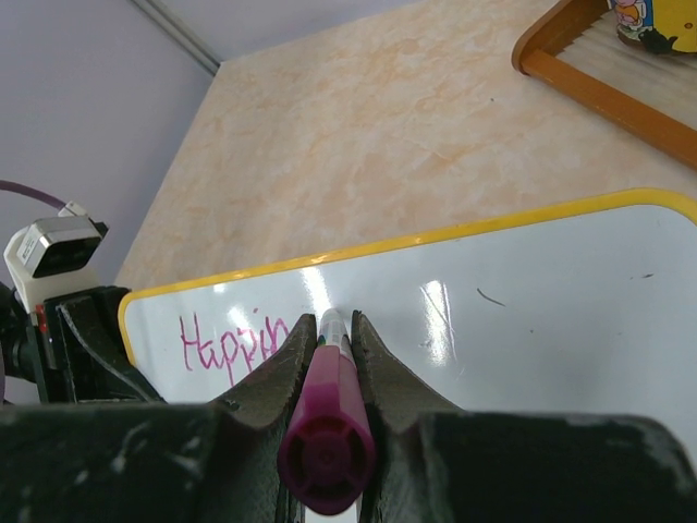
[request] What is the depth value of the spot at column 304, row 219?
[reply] 51.9 centimetres.
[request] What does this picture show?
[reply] A black gripper holds a pink marker against a whiteboard that has pink handwriting on it.
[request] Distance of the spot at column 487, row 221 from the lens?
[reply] 17.3 centimetres.
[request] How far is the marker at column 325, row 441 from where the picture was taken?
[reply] 7.0 centimetres.
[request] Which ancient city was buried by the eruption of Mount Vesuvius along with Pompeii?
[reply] Herculaneum
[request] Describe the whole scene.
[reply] A whiteboard with a yellow border lies on a beige, marbled surface, and a gripper holds a pink marker over it next to some pink handwriting. Another piece of black and white robotic equipment is at the left edge. At the top right is part of a wooden-framed tray with a colourful, mostly yellow object on it.
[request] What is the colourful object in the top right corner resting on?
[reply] It is resting on a tray with a brown wooden edge.
